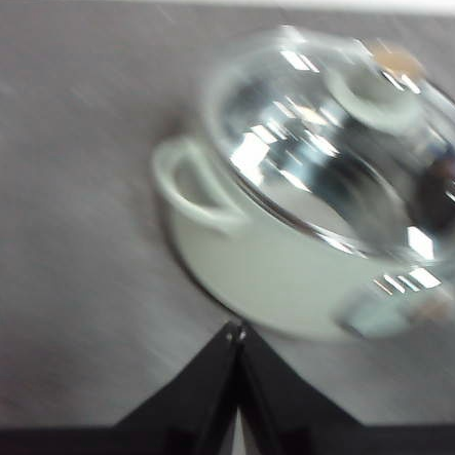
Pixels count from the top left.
Could you tell me how far to the left or right the pot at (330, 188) is from the fingers in centimetres? Just the number. Use signs: + is left.
Answer: -9.7
In the direction the fingers point, how far is the pot ahead of the jaws in centimetres? Just the number.
Answer: 37.6
